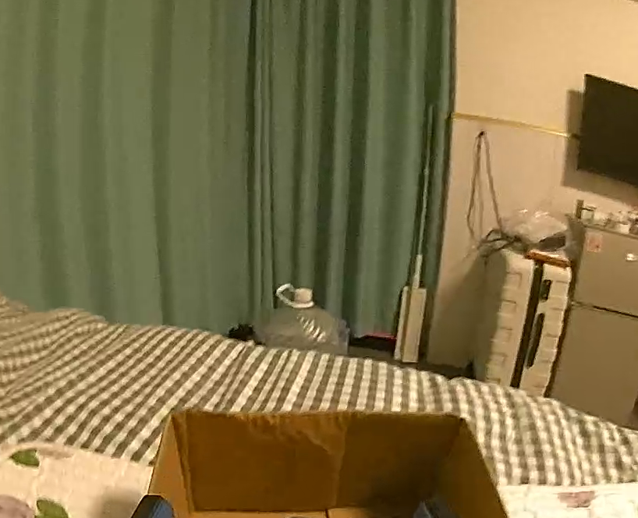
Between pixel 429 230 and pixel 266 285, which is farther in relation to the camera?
pixel 266 285

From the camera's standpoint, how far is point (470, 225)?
205.4 cm

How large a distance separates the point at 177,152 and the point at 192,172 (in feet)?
0.418

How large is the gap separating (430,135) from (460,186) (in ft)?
0.888

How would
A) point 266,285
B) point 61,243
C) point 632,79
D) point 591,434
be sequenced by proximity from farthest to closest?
point 266,285 > point 632,79 > point 61,243 > point 591,434

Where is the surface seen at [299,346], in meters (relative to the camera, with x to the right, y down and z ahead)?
(-0.065, 0.298, 1.616)

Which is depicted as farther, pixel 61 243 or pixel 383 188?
pixel 383 188

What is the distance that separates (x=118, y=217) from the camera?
1372mm

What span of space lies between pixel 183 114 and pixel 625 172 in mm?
1756

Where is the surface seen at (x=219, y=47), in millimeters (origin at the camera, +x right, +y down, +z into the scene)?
(-393, -915, 1873)

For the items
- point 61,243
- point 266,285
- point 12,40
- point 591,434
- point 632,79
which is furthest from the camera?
point 266,285

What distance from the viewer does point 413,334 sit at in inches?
87.16

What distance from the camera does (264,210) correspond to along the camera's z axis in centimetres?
228.4

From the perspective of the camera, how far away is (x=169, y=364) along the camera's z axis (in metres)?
0.535

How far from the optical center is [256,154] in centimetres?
222.4

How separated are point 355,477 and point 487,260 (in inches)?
68.66

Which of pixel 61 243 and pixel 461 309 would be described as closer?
pixel 61 243

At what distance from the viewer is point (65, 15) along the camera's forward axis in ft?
3.485

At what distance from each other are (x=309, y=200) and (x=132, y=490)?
1.985 meters

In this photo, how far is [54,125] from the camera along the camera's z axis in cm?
110.2

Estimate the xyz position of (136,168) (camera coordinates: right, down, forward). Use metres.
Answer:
(-0.563, -0.309, 1.438)

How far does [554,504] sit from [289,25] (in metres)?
2.260

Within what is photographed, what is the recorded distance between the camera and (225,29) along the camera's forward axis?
189.4 centimetres
